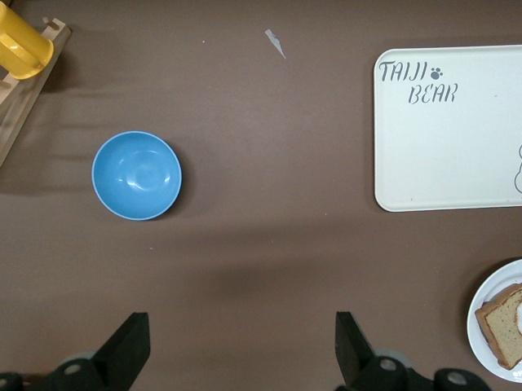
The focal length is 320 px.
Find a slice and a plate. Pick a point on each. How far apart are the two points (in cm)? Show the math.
Slice: at (497, 317), depth ≈ 52.5 cm
Plate: at (508, 274), depth ≈ 53.5 cm
Difference across the image ≈ 7.3 cm
Depth difference = 53.5 − 52.5 = 1.0 cm
Straight-line distance = √(difference across the image² + depth difference²) = √(7.3² + 1.0²) = 7.4 cm
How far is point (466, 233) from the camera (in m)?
0.544
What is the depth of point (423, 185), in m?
0.532
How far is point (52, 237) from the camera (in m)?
0.529
